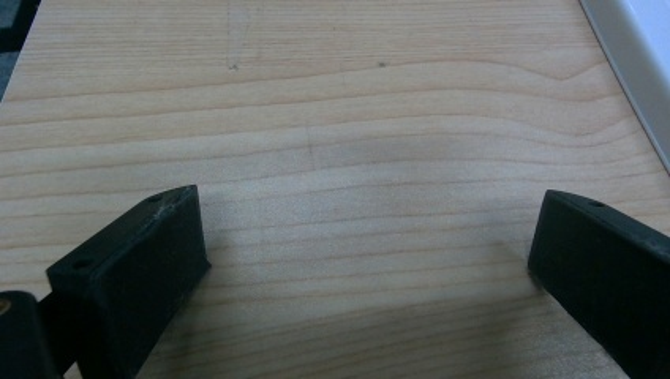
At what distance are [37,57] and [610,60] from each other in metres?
0.220

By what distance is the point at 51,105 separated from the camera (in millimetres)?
121

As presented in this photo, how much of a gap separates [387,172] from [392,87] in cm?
3.5

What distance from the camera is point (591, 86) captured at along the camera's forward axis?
12.6 cm

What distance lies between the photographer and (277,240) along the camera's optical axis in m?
0.101

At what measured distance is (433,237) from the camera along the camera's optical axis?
0.102m

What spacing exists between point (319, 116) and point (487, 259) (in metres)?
0.071

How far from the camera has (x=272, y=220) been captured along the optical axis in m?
0.104

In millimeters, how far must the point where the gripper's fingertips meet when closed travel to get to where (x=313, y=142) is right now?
29

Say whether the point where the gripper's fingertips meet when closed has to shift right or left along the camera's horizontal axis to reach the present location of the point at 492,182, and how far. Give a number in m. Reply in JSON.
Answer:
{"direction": "right", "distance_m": 0.041}

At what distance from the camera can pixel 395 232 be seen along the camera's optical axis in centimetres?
10.2

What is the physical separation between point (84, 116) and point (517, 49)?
6.41 inches

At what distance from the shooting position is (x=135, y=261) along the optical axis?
0.065m

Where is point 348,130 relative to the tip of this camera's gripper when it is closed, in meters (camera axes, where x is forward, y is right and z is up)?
(0.004, -0.005, 0.028)

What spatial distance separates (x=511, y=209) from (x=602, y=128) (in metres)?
0.049

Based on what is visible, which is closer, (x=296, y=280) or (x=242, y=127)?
(x=296, y=280)

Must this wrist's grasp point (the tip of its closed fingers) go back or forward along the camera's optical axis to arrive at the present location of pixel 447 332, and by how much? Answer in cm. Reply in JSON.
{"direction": "back", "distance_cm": 2.3}

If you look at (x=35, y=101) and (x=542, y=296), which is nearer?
(x=542, y=296)

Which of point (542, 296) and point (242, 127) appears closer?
point (542, 296)

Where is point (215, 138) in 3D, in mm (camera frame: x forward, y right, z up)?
(116, -40, 18)

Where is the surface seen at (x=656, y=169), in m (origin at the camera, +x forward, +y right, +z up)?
(0.112, 0.105, 0.007)

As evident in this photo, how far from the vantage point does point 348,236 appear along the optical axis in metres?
0.102

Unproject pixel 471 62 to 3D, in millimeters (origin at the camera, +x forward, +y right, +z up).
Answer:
(131, 52, 49)

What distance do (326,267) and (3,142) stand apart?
0.116 metres

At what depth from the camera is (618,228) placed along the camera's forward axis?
0.204 feet
